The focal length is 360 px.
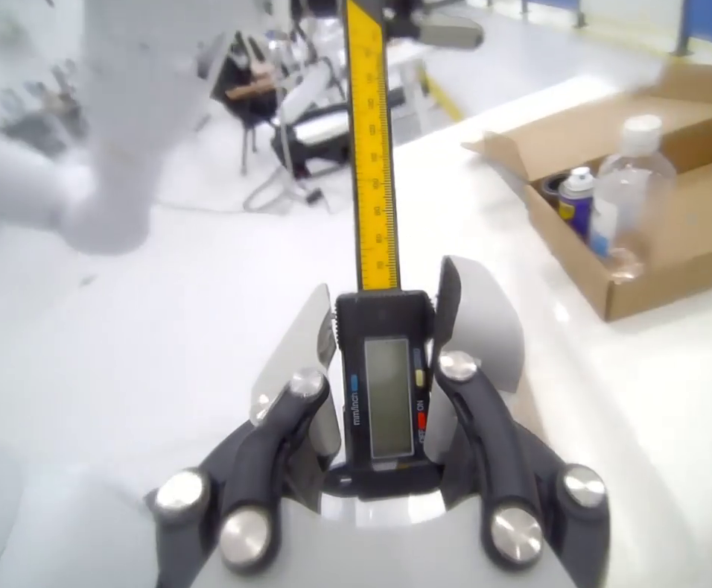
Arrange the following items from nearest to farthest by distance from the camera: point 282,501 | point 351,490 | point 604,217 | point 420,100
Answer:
1. point 282,501
2. point 351,490
3. point 604,217
4. point 420,100

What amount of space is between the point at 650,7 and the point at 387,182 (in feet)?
13.340

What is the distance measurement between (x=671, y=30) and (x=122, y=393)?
449.4 centimetres

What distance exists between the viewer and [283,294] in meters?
1.998

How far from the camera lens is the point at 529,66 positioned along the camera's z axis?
311.5 cm

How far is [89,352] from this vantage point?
2.376m

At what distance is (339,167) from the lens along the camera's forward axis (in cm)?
288.4

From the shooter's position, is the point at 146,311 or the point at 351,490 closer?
the point at 351,490

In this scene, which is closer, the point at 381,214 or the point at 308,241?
the point at 381,214

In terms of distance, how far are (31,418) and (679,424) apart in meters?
2.907

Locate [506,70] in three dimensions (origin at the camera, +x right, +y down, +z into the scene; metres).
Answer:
(1.409, -2.132, 3.258)

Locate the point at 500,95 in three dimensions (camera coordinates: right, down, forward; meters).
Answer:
(1.201, -1.684, 2.912)

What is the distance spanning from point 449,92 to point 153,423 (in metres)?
3.555

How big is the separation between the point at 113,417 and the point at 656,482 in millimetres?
2178

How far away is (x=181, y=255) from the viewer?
285.6 centimetres

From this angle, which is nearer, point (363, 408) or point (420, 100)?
point (363, 408)

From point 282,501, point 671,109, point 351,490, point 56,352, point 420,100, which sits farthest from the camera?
point 420,100

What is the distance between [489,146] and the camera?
623mm

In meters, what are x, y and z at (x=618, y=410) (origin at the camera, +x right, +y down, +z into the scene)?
(0.242, 0.109, 0.305)

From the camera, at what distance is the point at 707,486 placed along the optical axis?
240 mm

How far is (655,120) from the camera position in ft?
0.915

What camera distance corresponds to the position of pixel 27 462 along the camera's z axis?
1.199 ft

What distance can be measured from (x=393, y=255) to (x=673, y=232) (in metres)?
0.478
